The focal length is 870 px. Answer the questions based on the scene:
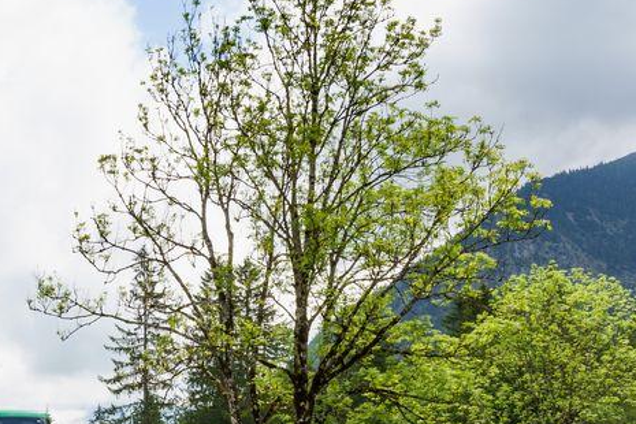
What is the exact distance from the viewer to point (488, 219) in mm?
21403

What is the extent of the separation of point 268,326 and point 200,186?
15.0ft

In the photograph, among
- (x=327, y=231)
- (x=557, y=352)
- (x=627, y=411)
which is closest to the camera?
(x=327, y=231)

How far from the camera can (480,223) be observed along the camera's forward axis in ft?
68.8

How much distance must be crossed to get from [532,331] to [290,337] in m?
22.2

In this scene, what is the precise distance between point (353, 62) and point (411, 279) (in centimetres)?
594

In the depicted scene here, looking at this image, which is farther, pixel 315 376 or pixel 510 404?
pixel 510 404

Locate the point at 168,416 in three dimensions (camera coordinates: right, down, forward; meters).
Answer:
(-12.12, 16.58, 68.84)

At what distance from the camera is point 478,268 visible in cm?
2102

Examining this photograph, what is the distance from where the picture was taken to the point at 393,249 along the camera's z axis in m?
21.4

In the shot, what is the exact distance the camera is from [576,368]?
1657 inches

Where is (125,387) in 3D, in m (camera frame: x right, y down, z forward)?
(-15.52, 14.12, 68.27)

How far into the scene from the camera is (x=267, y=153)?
2270cm

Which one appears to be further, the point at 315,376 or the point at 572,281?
the point at 572,281

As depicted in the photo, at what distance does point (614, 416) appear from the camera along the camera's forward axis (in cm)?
4855

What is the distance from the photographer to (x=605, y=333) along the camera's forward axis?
43.4 m

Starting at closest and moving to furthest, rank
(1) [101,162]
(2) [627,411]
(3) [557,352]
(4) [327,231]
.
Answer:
(4) [327,231], (1) [101,162], (3) [557,352], (2) [627,411]

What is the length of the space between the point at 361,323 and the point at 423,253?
2352 mm

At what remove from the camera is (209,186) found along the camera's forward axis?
80.0ft

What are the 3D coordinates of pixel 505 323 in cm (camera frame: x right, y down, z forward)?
(557, 333, 2578)

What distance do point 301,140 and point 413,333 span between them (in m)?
5.68

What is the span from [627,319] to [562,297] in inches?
146

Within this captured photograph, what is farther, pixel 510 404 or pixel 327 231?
pixel 510 404
